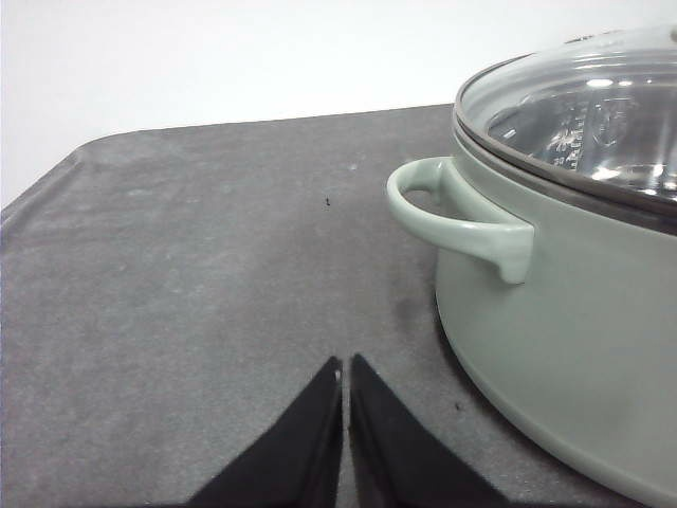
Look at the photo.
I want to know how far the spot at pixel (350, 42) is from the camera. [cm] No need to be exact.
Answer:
67 centimeters
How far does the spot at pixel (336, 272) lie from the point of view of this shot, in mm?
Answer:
374 millimeters
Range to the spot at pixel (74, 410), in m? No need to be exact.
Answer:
0.28 meters
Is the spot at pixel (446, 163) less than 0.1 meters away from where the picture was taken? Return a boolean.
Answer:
false
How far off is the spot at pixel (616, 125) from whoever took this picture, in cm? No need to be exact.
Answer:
31 centimeters
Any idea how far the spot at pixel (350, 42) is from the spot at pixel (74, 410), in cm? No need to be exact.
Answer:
57 centimeters
